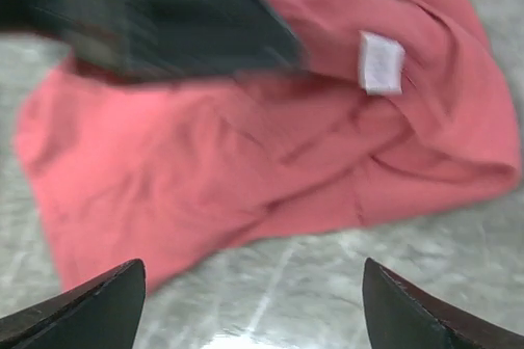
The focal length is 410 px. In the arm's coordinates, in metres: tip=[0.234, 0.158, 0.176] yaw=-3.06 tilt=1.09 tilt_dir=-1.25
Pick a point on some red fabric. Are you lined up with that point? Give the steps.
Red fabric: pixel (173, 173)
Spot straight below the gripper: (358, 279)
Error right in the image ~ -0.157 m
Error up in the image ~ 0.094 m
Image right, in the arm's axes = (cos(yaw), sin(yaw)) = (cos(-3.06), sin(-3.06)) = (-0.997, -0.082)
Image up, in the arm's axes = (-sin(yaw), cos(yaw)) = (0.082, -0.997)
Move = error right * image right + error up * image up = -0.157 * (-0.997, -0.082) + 0.094 * (0.082, -0.997) = (0.164, -0.081) m
Goal = tip + move = (0.234, 0.158) + (0.164, -0.081) = (0.398, 0.077) m
Distance to move = sqrt(0.164**2 + (-0.081)**2) = 0.183 m
Lined up (within 0.02 m)? 0.183 >= 0.02, so no
